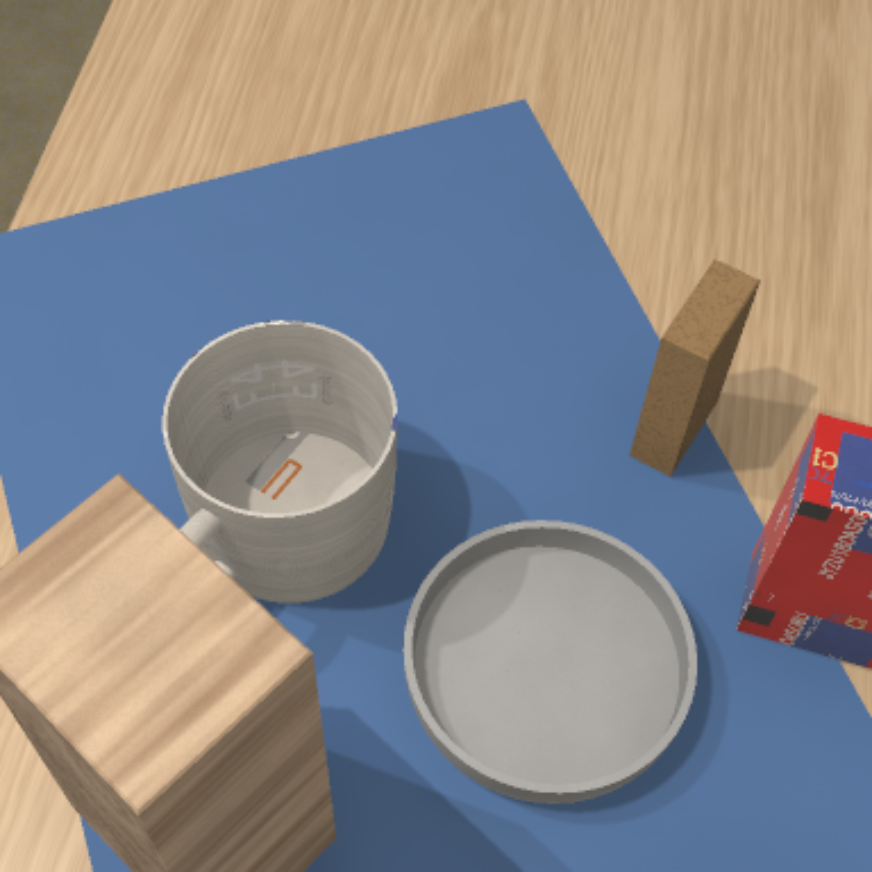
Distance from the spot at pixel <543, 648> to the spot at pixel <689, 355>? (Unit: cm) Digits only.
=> 12.0
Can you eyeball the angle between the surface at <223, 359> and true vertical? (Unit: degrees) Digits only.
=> 0
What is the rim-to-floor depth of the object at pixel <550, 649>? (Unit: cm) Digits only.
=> 1.4
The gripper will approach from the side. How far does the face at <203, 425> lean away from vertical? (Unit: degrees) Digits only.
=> 2
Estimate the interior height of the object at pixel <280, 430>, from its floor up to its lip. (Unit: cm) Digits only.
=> 7.0
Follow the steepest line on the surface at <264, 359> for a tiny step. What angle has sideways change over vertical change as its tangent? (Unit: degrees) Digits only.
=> 1
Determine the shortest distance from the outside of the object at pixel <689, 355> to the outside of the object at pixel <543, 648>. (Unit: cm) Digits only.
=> 4.6
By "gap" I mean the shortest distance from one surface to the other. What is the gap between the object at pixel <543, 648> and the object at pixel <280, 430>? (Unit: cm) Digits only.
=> 2.4
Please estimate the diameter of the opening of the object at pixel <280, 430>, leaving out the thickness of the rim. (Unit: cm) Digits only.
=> 7.9
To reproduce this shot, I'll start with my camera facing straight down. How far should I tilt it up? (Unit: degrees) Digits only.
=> 32
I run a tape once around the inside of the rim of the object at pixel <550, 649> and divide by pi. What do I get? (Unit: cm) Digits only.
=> 9.9
